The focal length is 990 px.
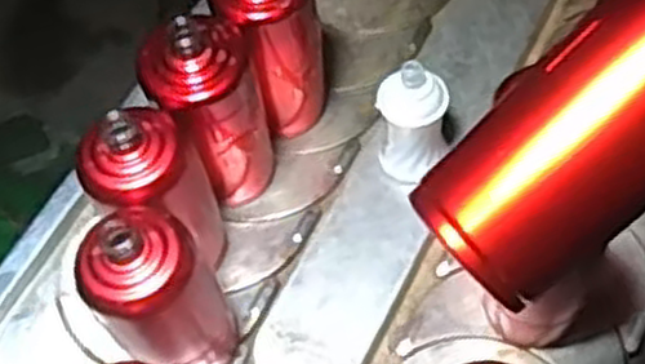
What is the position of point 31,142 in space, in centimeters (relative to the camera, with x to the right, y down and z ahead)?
(-50.9, -6.8, 181.0)

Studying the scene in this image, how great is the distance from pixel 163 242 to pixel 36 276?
223mm

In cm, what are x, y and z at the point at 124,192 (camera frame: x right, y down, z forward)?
(-13.9, 0.8, 71.9)

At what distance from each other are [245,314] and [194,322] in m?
0.08

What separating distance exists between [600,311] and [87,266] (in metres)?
0.45

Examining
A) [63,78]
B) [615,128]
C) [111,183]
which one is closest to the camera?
[615,128]

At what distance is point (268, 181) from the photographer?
887 mm

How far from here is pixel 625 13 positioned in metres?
0.42

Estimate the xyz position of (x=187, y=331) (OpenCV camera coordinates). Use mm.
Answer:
(-101, 113, 757)

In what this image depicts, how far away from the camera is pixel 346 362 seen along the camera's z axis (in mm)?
780

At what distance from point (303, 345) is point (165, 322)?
0.11m

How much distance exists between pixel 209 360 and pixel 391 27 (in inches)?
15.26

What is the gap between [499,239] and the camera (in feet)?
1.36

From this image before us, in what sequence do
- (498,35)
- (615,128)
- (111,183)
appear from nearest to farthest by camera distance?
1. (615,128)
2. (111,183)
3. (498,35)

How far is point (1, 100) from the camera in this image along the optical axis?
5.954 feet

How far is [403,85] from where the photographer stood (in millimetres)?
790

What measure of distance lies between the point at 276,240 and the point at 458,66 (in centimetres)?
23.5

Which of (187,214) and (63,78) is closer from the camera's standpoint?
(187,214)

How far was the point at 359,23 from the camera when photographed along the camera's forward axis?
98.0 centimetres

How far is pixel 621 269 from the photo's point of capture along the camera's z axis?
788mm

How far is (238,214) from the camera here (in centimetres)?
86.8

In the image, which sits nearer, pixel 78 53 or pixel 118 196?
pixel 118 196
